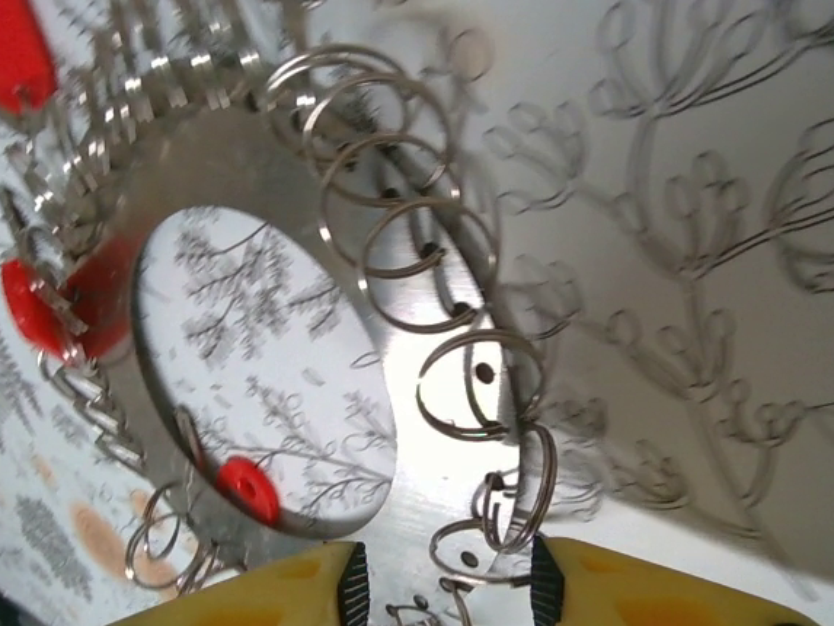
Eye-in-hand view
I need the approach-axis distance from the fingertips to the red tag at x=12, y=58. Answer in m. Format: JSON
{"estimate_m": 0.08}
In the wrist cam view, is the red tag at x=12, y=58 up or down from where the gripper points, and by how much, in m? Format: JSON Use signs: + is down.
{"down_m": -0.08}
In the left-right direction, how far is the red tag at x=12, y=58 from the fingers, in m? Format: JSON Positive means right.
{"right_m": -0.10}
